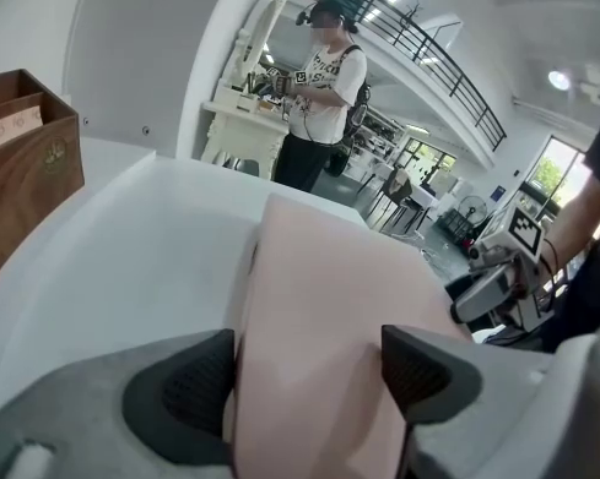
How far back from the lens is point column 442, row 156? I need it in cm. 382.2 cm.
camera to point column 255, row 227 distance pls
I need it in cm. 21.0 cm.
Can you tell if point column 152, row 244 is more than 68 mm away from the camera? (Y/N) Y.
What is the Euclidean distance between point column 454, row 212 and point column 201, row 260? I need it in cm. 567.6 cm.
